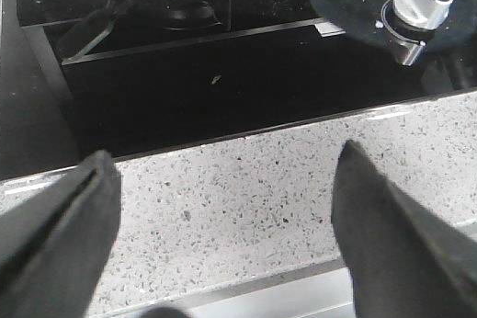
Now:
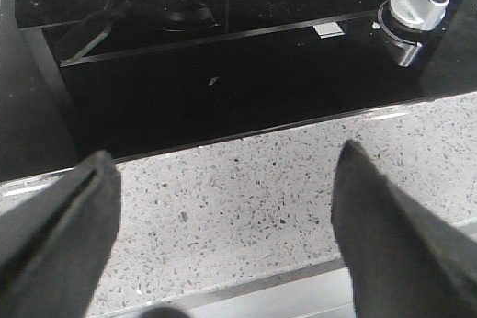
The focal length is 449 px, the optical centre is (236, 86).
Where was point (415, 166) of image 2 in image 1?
[419, 166]
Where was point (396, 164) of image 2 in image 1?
[399, 164]
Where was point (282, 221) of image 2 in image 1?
[285, 220]
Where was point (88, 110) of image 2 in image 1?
[91, 109]
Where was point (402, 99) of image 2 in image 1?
[405, 98]
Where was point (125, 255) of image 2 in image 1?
[128, 254]
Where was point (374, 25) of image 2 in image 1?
[377, 24]
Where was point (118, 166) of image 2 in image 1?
[119, 165]
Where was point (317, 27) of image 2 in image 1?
[318, 25]
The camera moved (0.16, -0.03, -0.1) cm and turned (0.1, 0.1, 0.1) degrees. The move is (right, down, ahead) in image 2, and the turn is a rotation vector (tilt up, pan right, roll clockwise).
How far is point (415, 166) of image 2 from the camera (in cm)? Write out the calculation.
Same point in image 1: (419, 166)
Lens distortion: small
Corrected for the turn = (419, 166) rotated by (-0.1, -0.1, -0.1) degrees = (418, 166)
Disparity in x = 418 - 415 = 3 px, too small to triangulate
Depth: about 29.1 cm
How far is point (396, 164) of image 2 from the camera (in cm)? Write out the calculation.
Same point in image 1: (399, 164)
Lens distortion: small
Corrected for the turn = (399, 164) rotated by (-0.1, -0.1, -0.1) degrees = (398, 164)
Disparity in x = 398 - 396 = 2 px, too small to triangulate
Depth: about 29.1 cm
